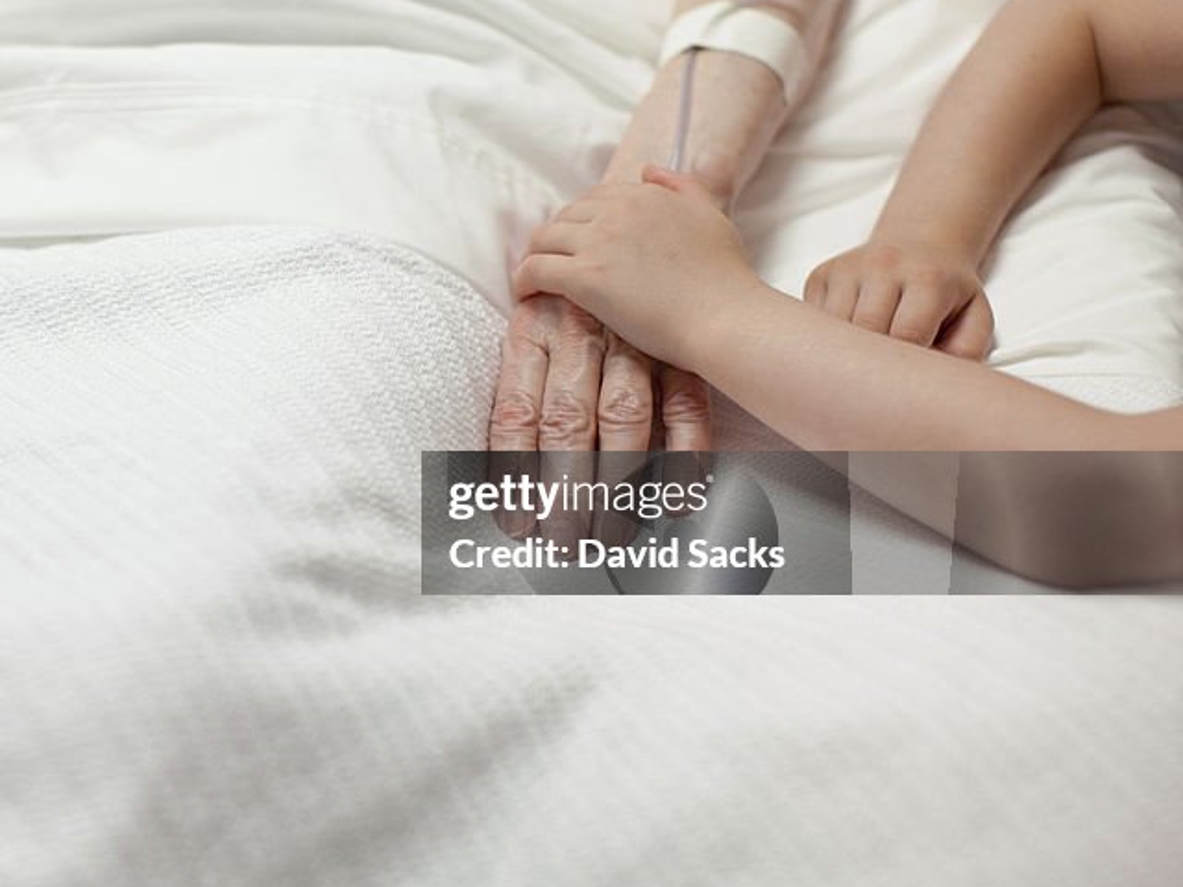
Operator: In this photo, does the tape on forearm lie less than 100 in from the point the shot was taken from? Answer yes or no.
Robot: Yes
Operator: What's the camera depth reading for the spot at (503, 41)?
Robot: 46.2 in, roughly.
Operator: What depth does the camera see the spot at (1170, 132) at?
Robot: The spot at (1170, 132) sits about 46.6 in away.
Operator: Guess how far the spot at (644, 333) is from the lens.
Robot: It's roughly 41.9 in from the lens.
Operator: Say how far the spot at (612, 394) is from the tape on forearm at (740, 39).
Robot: About 8.7 in, straight-line.
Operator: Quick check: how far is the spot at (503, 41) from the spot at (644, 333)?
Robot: 7.1 in
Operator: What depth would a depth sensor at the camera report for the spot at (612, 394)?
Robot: Roughly 42.0 in.
